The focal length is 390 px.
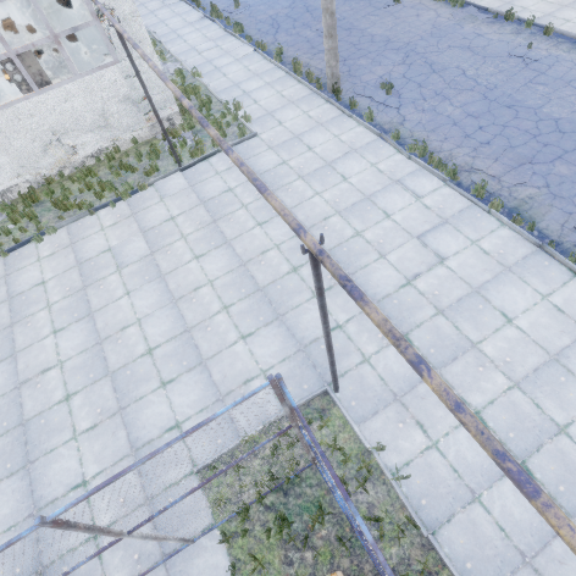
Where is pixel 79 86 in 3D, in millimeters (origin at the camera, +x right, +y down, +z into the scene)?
(-6698, -6531, 12485)

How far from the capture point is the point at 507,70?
13593 millimetres

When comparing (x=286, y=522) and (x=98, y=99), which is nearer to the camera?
(x=286, y=522)

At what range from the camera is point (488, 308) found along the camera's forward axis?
27.9 ft

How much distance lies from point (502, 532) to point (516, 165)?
361 inches

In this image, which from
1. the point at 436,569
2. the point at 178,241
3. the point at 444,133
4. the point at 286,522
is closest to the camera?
the point at 436,569

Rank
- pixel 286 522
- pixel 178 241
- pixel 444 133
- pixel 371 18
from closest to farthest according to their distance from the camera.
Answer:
pixel 286 522 → pixel 178 241 → pixel 444 133 → pixel 371 18

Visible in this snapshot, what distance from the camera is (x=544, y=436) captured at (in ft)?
22.7

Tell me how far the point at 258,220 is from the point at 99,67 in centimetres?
741

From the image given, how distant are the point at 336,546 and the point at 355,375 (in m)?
2.97

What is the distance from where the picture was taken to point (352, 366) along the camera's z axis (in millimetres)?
8239

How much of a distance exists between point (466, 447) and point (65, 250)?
1168cm

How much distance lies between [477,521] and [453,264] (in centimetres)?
530

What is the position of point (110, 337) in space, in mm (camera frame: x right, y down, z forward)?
(-4355, 1195, 9692)

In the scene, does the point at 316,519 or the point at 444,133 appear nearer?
the point at 316,519

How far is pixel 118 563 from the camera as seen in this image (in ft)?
22.7

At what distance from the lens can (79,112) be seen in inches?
512

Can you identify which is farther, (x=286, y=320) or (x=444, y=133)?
(x=444, y=133)

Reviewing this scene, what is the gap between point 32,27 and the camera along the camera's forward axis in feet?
80.0

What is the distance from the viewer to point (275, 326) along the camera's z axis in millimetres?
9105

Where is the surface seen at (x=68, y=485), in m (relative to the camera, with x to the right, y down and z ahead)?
(-4.28, 3.84, 7.82)

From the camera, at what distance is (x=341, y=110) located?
1374cm

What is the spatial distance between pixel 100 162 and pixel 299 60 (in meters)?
8.86
